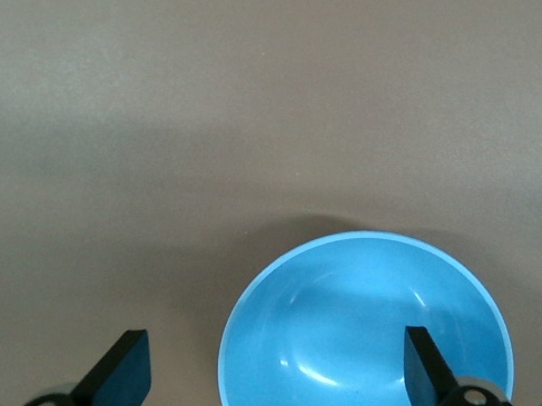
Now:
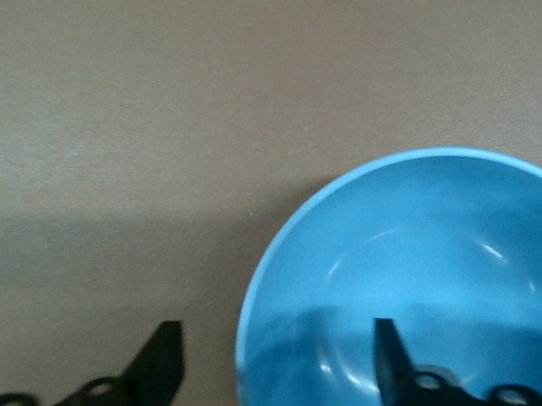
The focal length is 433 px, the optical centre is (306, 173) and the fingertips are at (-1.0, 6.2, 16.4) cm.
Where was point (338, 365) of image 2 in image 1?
[293, 361]
